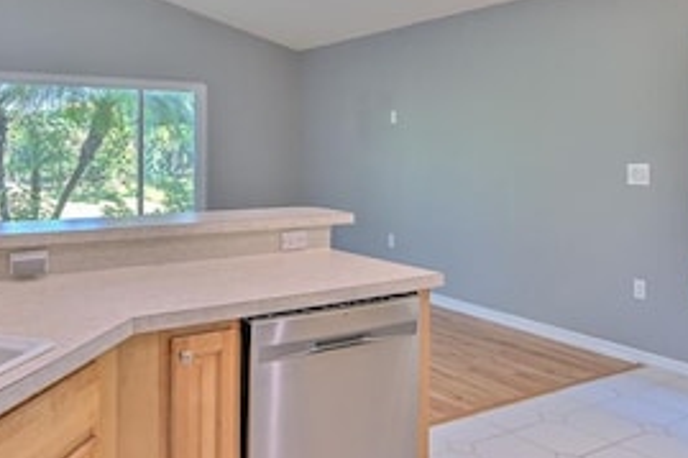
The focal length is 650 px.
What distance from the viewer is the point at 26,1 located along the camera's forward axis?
5270mm

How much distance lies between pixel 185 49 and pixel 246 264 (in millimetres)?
4618

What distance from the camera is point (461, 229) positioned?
17.4 ft

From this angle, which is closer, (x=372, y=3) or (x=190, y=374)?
(x=190, y=374)

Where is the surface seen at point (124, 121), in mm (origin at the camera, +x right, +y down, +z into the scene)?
(-2141, -1046, 5949)

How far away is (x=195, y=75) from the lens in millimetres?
6290

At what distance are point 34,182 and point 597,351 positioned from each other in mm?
4645

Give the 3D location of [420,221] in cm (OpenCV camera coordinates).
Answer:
(61, -10, 568)

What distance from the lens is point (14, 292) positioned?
171 centimetres

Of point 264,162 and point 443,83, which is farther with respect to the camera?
point 264,162

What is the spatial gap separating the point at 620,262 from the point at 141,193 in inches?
163

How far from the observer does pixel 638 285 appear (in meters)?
4.23

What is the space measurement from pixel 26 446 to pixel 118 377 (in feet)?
1.13

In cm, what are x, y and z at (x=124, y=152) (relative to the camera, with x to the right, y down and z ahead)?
(-214, -75, 597)

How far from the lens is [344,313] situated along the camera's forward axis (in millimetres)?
1851

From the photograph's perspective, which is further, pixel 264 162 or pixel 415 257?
pixel 264 162

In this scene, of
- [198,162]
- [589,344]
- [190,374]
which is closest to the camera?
[190,374]

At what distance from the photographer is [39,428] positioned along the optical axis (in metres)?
1.22

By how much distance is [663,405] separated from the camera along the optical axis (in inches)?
141

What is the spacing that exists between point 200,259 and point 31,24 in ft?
14.2

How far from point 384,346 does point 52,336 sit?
3.16 feet

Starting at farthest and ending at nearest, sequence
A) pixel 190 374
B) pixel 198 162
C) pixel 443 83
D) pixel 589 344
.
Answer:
pixel 198 162, pixel 443 83, pixel 589 344, pixel 190 374

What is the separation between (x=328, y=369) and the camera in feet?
6.07
